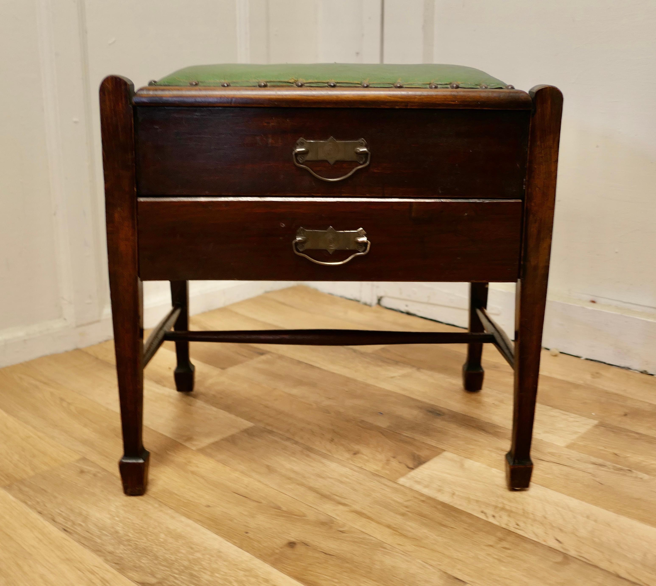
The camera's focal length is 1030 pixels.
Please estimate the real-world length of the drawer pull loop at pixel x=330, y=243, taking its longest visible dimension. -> 0.3 ft
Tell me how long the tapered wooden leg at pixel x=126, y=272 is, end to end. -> 1.6 ft
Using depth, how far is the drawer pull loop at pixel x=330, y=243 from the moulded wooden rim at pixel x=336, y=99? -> 0.6 ft
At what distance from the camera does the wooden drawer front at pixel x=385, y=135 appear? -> 4.0 ft
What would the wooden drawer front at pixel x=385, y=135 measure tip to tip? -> 1.5 ft
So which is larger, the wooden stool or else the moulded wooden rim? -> The wooden stool
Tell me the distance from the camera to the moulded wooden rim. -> 3.9 ft
